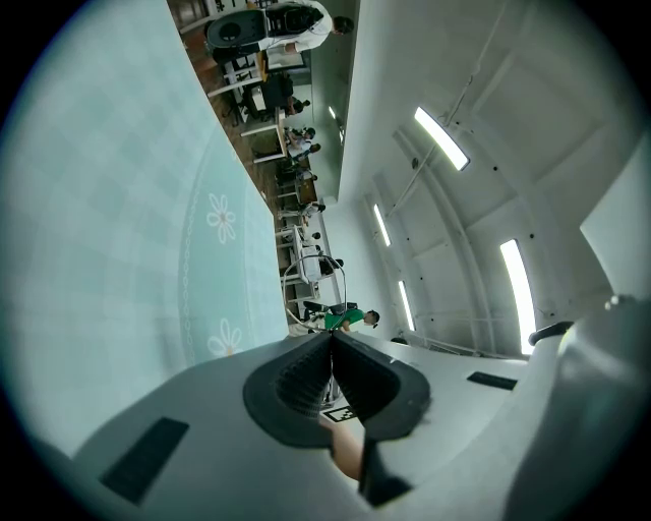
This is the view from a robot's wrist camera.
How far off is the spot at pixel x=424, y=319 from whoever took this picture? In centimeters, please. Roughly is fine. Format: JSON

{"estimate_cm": 351}

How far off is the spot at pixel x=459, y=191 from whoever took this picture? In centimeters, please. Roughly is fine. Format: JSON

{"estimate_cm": 213}

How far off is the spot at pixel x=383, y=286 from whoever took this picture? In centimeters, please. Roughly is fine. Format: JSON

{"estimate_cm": 444}

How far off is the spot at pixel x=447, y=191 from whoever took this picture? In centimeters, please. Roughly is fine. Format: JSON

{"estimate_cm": 238}

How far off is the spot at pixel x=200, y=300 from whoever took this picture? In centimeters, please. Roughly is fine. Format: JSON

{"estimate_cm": 24}

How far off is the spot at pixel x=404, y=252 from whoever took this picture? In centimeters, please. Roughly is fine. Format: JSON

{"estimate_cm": 389}

